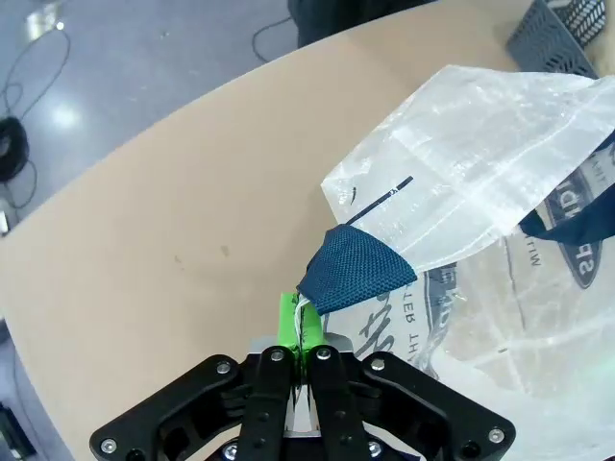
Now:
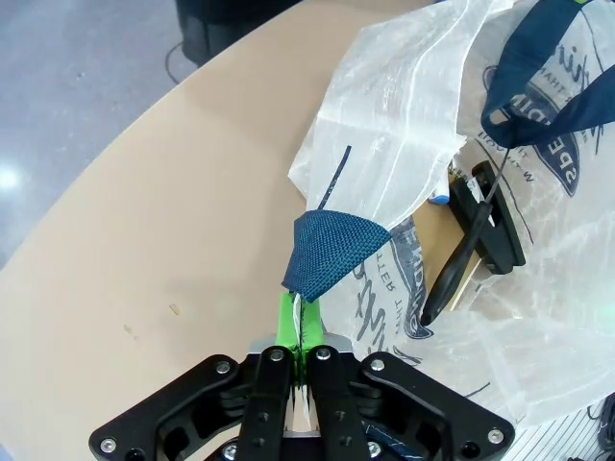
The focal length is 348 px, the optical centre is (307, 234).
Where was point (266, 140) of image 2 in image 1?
[339, 127]
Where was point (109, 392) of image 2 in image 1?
[141, 314]
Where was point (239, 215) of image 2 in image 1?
[303, 184]
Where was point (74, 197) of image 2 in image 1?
[156, 136]
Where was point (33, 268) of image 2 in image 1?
[100, 189]
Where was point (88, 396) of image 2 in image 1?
[121, 313]
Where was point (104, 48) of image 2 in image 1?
[192, 16]
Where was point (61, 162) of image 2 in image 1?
[130, 113]
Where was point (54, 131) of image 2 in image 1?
[128, 82]
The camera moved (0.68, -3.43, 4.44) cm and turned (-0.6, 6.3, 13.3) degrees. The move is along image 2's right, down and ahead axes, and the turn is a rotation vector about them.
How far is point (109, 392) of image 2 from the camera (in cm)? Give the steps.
Same point in image 1: (141, 314)
Lens distortion: too large to triangulate
Depth by eye ≈ 31.3 cm
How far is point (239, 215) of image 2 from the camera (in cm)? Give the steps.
Same point in image 1: (303, 184)
Lens distortion: small
Corrected for the turn = (303, 184) rotated by (0.6, -6.3, -13.3) degrees = (253, 187)
Disparity in y = 187 - 215 = -28 px
Pixels from centre = 187 - 234 = -47 px
Depth = (focal length · move down - pixels from centre · move ahead) / disparity = (348 · (-3.43) - (-47) · 4.44) / (-28) = (-1193.64 - (-208.68)) / (-28) = -984.96 / (-28) = 35.2 cm
